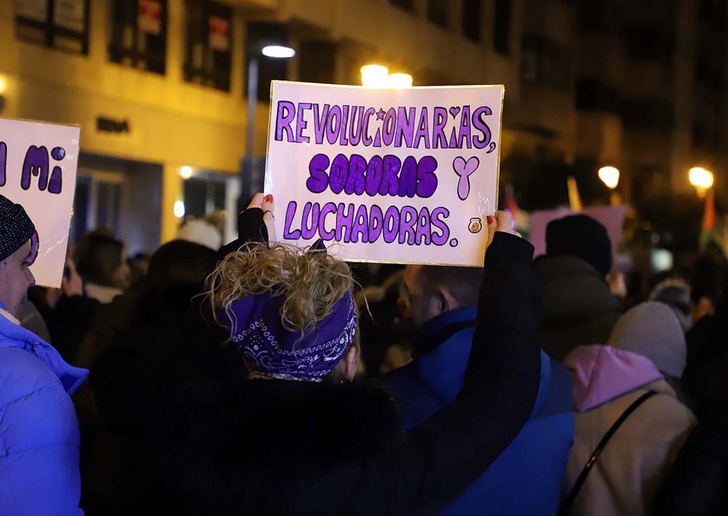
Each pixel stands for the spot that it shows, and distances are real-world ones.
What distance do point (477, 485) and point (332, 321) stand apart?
1060 millimetres

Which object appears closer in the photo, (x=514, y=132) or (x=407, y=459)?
(x=407, y=459)

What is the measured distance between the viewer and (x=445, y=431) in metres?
2.41

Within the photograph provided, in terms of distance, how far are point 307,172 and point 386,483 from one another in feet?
5.45

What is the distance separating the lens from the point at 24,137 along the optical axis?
3957 mm

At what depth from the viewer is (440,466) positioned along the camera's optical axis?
92.7 inches

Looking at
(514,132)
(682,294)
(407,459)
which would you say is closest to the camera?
(407,459)

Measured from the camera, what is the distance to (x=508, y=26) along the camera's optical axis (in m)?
32.6

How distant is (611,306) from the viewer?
5062mm

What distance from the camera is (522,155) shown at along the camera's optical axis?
32.6m

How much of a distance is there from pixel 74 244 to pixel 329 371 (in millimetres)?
17971

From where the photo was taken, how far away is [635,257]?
2697cm

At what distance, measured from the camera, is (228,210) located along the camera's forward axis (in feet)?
77.9

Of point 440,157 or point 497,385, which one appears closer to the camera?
point 497,385

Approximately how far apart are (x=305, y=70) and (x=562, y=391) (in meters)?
21.6

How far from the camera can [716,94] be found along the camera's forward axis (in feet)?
183

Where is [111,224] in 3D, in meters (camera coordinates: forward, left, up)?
(21.17, 5.09, 0.68)

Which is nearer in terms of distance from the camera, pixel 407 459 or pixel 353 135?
pixel 407 459

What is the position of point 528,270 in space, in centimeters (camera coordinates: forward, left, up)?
(271, -42, -3)

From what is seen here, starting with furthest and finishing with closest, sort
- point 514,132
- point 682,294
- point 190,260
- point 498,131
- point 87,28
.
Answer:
point 514,132 > point 87,28 > point 682,294 > point 190,260 > point 498,131

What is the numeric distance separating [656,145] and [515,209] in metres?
30.9

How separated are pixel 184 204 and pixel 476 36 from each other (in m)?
12.0

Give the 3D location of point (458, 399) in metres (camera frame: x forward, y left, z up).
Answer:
(2.55, -0.23, -0.34)
